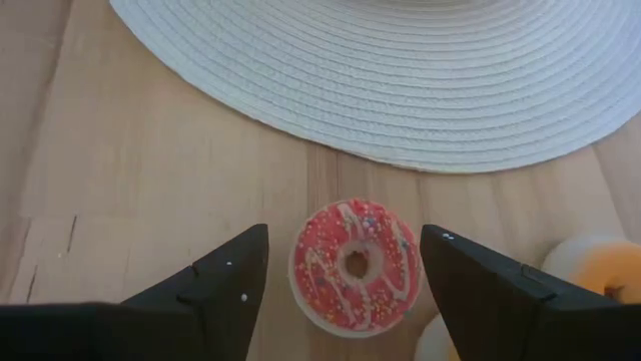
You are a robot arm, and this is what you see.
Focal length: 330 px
Operator: Is pixel column 80, row 117 or the red donut @ column 353, row 265 the nearer one?
Robot: Of pixel column 80, row 117 and the red donut @ column 353, row 265, the camera is closer to the red donut @ column 353, row 265.
Operator: Is pixel column 246, row 172 or pixel column 483, row 260 the nearer one?
Robot: Of pixel column 246, row 172 and pixel column 483, row 260, the camera is closer to pixel column 483, row 260.
Operator: Is pixel column 617, row 171 or pixel column 214, row 211 the nearer one?
Robot: Of pixel column 617, row 171 and pixel column 214, row 211, the camera is closer to pixel column 214, row 211.
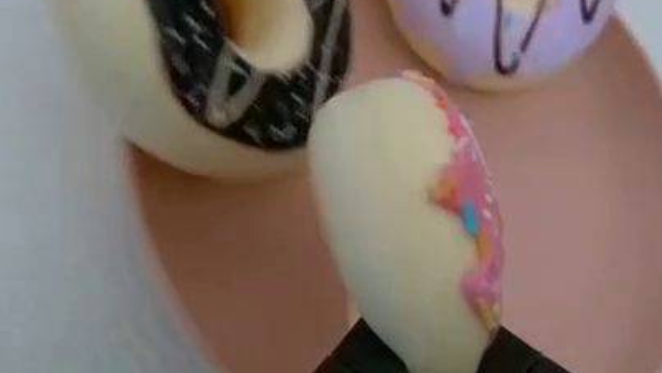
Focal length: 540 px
Operator: Is pixel column 360, row 154 or the smooth salmon dish @ column 616, row 221 the nearer one?
Robot: Of pixel column 360, row 154 and the smooth salmon dish @ column 616, row 221, the camera is closer to pixel column 360, row 154.
Operator: Is pixel column 167, row 254 or pixel column 586, row 188 the nearer one?
Robot: Of pixel column 167, row 254 and pixel column 586, row 188, the camera is closer to pixel column 167, row 254.
Operator: Is pixel column 75, row 179 or pixel column 547, row 56 the nearer one?
Robot: Of pixel column 75, row 179 and pixel column 547, row 56, the camera is closer to pixel column 75, row 179.
